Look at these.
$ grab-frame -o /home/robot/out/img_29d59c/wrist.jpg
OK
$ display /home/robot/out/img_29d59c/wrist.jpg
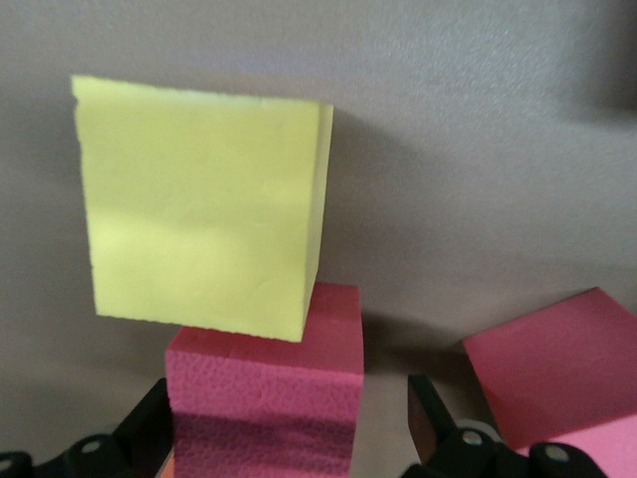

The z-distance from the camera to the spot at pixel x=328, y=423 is eleven centimetres.
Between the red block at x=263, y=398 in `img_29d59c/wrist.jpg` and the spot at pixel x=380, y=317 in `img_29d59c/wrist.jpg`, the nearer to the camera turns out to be the red block at x=263, y=398 in `img_29d59c/wrist.jpg`.
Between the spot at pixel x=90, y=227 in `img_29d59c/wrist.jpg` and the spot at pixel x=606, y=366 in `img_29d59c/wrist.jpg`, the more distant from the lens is the spot at pixel x=606, y=366 in `img_29d59c/wrist.jpg`.
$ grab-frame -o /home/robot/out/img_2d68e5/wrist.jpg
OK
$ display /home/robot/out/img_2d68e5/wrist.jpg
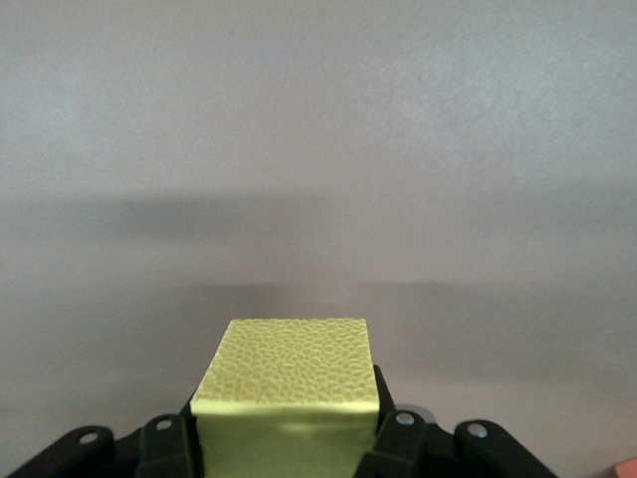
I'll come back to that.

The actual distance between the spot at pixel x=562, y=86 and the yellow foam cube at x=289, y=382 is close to twenty-four centimetres.
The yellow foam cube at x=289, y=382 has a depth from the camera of twelve centimetres.
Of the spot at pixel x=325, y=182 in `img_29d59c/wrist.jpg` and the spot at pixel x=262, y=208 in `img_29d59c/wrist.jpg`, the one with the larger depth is the spot at pixel x=325, y=182 in `img_29d59c/wrist.jpg`.
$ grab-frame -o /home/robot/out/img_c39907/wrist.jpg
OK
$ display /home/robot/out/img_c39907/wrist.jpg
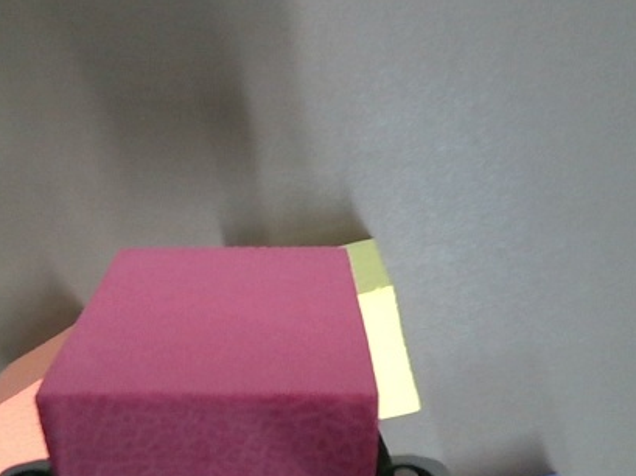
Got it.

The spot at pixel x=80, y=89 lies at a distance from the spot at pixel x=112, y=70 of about two centimetres.
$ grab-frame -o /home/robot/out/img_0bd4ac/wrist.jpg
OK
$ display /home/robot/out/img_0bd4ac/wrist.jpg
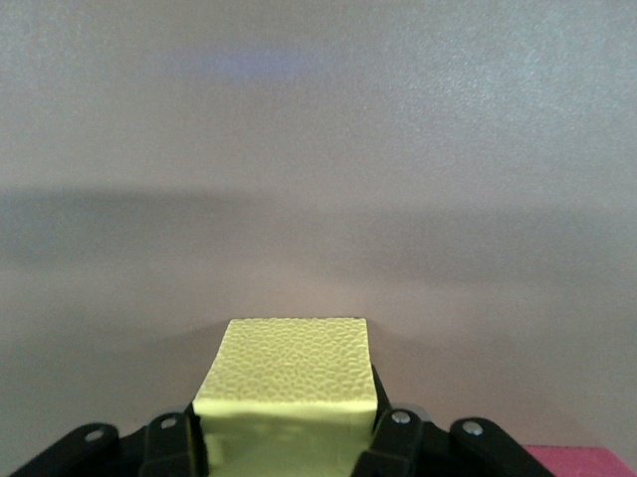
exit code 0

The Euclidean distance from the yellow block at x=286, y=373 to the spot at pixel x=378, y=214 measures seven centimetres.
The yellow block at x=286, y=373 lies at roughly thirteen centimetres from the camera.
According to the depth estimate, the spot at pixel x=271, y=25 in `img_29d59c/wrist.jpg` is thirteen centimetres from the camera.
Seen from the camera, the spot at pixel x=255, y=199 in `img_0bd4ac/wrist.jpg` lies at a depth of sixteen centimetres.
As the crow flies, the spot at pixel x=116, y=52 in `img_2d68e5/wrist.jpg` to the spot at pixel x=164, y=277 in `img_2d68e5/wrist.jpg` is fifteen centimetres.
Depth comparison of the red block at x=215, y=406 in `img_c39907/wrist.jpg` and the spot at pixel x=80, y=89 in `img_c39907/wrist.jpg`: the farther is the spot at pixel x=80, y=89 in `img_c39907/wrist.jpg`.
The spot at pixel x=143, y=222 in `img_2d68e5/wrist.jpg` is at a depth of twenty-seven centimetres.
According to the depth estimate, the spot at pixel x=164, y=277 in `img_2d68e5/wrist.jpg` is twenty-eight centimetres from the camera.
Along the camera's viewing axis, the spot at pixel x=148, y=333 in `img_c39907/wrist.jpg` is twelve centimetres out.
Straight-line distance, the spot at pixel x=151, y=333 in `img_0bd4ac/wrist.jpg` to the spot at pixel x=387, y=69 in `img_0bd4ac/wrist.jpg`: fifteen centimetres.
